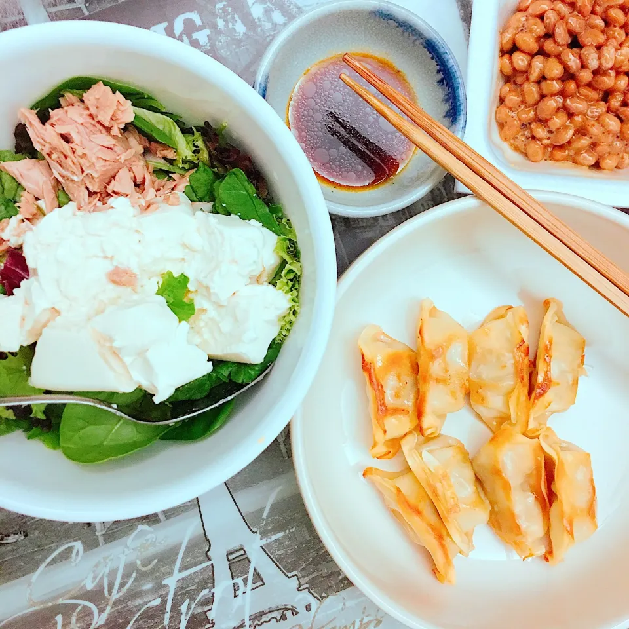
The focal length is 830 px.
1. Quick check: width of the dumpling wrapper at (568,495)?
It's about 2.5 cm across.
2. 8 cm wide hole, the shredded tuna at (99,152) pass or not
yes
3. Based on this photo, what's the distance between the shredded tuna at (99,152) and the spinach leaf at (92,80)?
approx 3.0 cm
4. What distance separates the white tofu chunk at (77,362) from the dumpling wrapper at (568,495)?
It's about 26.5 cm.
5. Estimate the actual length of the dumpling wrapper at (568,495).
Around 6.9 cm, longest side.
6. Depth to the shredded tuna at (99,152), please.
Depth: 34.6 cm.
